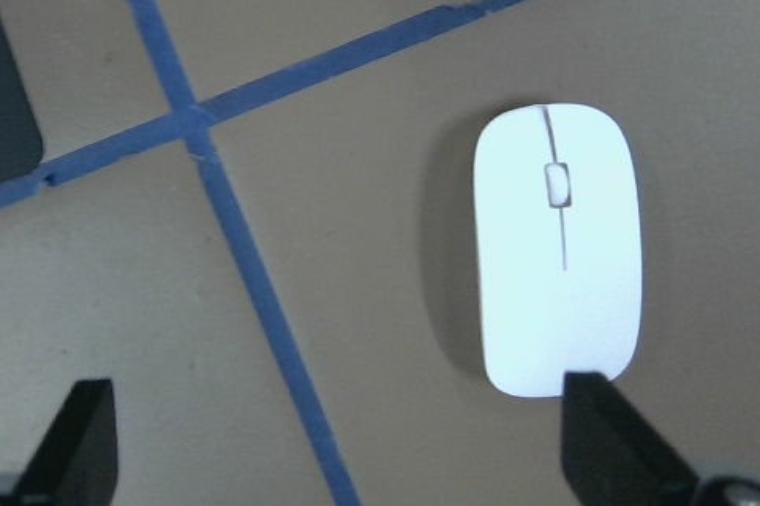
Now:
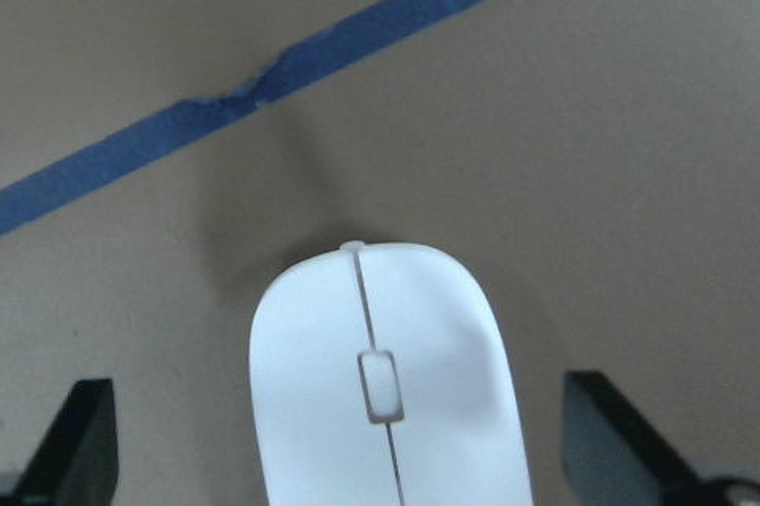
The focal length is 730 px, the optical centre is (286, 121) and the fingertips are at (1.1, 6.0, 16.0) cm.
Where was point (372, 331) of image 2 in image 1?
[554, 151]
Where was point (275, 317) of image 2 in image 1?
[492, 139]
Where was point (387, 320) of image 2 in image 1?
[565, 145]
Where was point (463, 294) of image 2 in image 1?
[612, 135]
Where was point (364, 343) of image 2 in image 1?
[549, 158]
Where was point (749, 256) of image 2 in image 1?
out of view
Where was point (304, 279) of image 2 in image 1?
[511, 119]
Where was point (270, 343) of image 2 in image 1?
[488, 154]
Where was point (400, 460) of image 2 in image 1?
[566, 231]
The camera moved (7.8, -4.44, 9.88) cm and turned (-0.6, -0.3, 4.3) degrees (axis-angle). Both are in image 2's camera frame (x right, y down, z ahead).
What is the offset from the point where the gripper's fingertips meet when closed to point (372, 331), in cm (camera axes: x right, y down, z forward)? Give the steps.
Same point in image 1: (554, 151)
Lens distortion: small
With the camera's turn undone = (554, 151) rotated by (0.6, 0.3, -4.3) degrees = (559, 123)
Parallax in y = 123 − 331 = -208 px
Pixels from centre = 123 − 121 = 2 px
Depth = (focal length × move down − pixels from centre × move ahead) / parallax = (730 × (-4.44) − 2 × 9.88) / (-208) = (-3241.2 − 19.76) / (-208) = -3260.96 / (-208) = 15.7 cm
Right of the camera = (x − centre x) × depth / focal length = (372 − 286) × 15.7 / 730 = 1.8 cm
Down from the camera = (y − centre y) × depth / focal length = (331 − 121) × 15.7 / 730 = 4.5 cm
From the fingertips = (right, down, depth) − fingertips = (1.8, 4.5, 15.7) − (1.1, 6.0, 16.0) = (0.7, -1.5, -0.3) cm
Between the fingers? maybe
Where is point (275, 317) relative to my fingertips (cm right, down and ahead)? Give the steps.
Same point in image 1: (492, 139)
Lens distortion: small
With the camera's turn undone = (492, 139) rotated by (0.6, 0.3, -4.3) degrees = (497, 116)
Parallax in x = 497 − 275 = 222 px
Pixels from centre = 497 − 286 = 211 px
Depth = (focal length × move right − pixels from centre × move ahead) / parallax = (730 × 7.8 − 211 × 9.88) / 222 = (5694 − 2084.68) / 222 = 3609.32 / 222 = 16.3 cm
Right of the camera = (x − centre x) × depth / focal length = (275 − 286) × 16.3 / 730 = -0.2 cm
Down from the camera = (y − centre y) × depth / focal length = (317 − 121) × 16.3 / 730 = 4.4 cm
From the fingertips = (right, down, depth) − fingertips = (-0.2, 4.4, 16.3) − (1.1, 6.0, 16.0) = (-1.3, -1.6, 0.3) cm
Between the fingers? maybe
